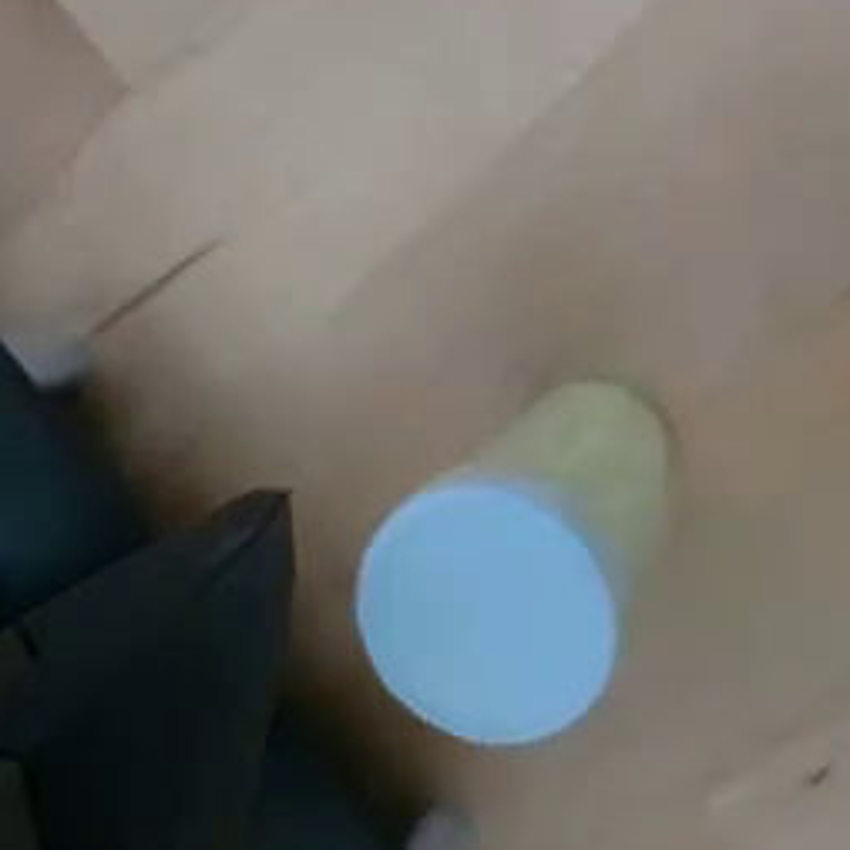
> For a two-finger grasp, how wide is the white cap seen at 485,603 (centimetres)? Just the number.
2.6
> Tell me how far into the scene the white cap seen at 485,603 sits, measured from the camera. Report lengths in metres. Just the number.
0.105
